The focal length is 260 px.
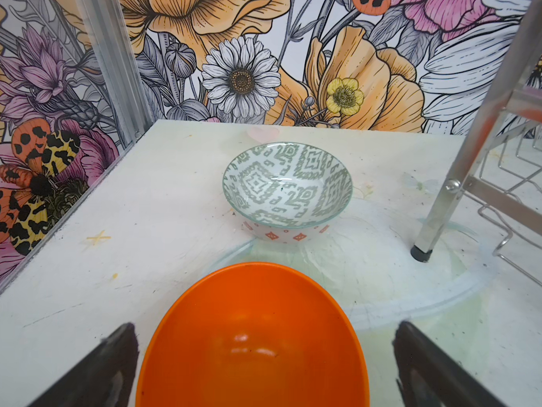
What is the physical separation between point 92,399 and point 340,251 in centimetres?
21.7

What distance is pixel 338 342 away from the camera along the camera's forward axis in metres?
0.153

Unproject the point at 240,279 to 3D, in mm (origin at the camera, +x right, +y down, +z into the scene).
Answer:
(-20, 47, 176)

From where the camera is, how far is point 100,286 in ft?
0.749

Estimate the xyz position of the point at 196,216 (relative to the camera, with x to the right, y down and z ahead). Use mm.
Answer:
(-82, 13, 286)

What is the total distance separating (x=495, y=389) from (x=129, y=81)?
0.536 meters

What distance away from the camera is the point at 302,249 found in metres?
0.256

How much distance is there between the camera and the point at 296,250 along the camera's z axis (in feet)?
0.841

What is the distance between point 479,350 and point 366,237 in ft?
0.368

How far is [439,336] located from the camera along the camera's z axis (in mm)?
203

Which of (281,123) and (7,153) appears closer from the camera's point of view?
(7,153)

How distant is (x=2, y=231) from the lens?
0.902 feet

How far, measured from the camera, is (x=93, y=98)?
0.380 m

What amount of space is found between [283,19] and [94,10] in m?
0.263

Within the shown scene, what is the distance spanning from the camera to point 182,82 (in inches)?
16.99

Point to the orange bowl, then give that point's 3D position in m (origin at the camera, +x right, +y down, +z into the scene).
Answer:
(251, 354), at (-0.013, 0.091, 0.176)

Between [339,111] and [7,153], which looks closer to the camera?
[7,153]
